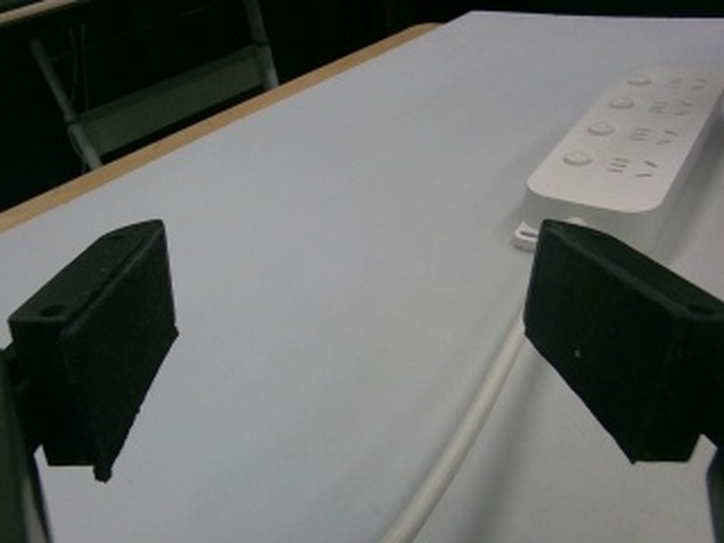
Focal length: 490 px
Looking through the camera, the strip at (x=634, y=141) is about 31.5 cm away.
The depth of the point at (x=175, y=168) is 47.0 cm.
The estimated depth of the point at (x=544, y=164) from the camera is 30.9 cm.
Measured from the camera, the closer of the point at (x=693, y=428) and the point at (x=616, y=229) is the point at (x=693, y=428).
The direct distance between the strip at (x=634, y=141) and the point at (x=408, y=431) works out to 23.1 cm.
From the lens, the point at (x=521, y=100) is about 47.4 cm away.
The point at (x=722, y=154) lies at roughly 34.8 cm from the camera.
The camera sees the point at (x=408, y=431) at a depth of 21.4 cm.
